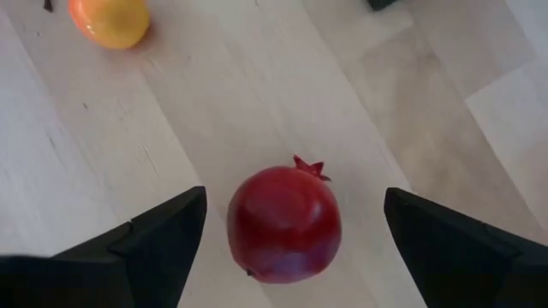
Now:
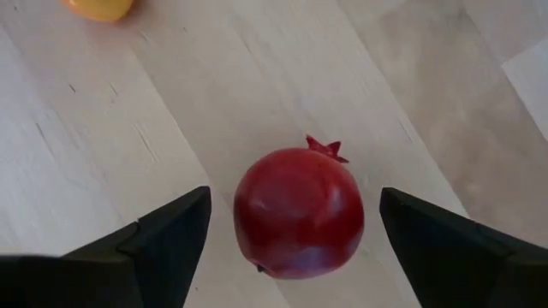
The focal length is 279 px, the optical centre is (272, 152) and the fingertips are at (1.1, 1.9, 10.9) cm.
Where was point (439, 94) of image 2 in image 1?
[412, 123]
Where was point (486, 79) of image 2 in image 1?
[452, 112]
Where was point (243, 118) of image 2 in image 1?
[238, 138]
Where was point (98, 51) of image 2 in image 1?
[111, 74]
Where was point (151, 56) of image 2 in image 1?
[159, 80]
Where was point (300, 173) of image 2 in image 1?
[286, 188]
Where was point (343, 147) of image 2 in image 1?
[326, 167]
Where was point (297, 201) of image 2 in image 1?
[283, 212]
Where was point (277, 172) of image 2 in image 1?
[267, 187]
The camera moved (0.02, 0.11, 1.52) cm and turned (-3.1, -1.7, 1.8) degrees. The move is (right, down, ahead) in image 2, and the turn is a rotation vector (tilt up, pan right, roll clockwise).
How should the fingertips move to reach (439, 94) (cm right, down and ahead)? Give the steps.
In image 1: (412, 123)
Lens distortion: small
With the camera's turn undone = (412, 123) rotated by (3.1, 1.7, -1.8) degrees = (422, 102)
Parallax in x = 422 - 439 = -17 px
Pixels from centre = 422 - 272 = 150 px
Depth = (focal length · move right - pixels from centre · move ahead) / parallax = (279 · 0.02 - 150 · 1.52) / (-17) = (5.58 - 228) / (-17) = -222.42 / (-17) = 13.1 cm
Right of the camera = (x - centre x) · depth / focal length = (439 - 272) · 13.1 / 279 = 7.8 cm
Down from the camera = (y - centre y) · depth / focal length = (94 - 152) · 13.1 / 279 = -2.7 cm
Offset = (right, down, depth) - fingertips = (7.8, -2.7, 13.1) - (1.1, 1.9, 10.9) = (6.7, -4.6, 2.2) cm
If I closed now, would that point be between the fingertips? no
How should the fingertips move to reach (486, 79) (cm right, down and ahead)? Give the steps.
In image 1: (452, 112)
Lens distortion: small
With the camera's turn undone = (452, 112) rotated by (3.1, 1.7, -1.8) degrees = (464, 90)
Parallax in x = 464 - 486 = -22 px
Pixels from centre = 464 - 272 = 192 px
Depth = (focal length · move right - pixels from centre · move ahead) / parallax = (279 · 0.02 - 192 · 1.52) / (-22) = (5.58 - 291.84) / (-22) = -286.26 / (-22) = 13.0 cm
Right of the camera = (x - centre x) · depth / focal length = (486 - 272) · 13.0 / 279 = 10.0 cm
Down from the camera = (y - centre y) · depth / focal length = (79 - 152) · 13.0 / 279 = -3.4 cm
Offset = (right, down, depth) - fingertips = (10.0, -3.4, 13.0) - (1.1, 1.9, 10.9) = (8.9, -5.3, 2.1) cm
If I closed now, would that point be between the fingertips? no
